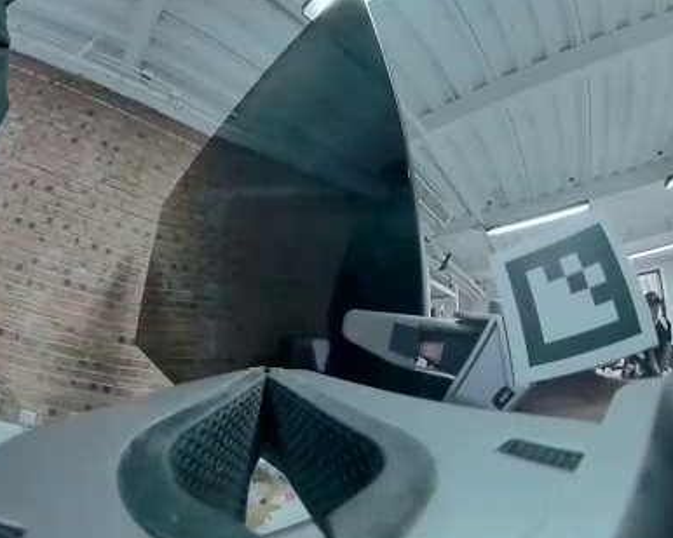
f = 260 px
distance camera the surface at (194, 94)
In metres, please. 1.644 m
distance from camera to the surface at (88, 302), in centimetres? 98.4 cm
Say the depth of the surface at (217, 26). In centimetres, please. 114.8 cm
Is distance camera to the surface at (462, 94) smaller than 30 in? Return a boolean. false
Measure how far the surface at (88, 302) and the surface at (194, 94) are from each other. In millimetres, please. 1784 mm
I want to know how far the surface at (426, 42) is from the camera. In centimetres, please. 137.3 cm
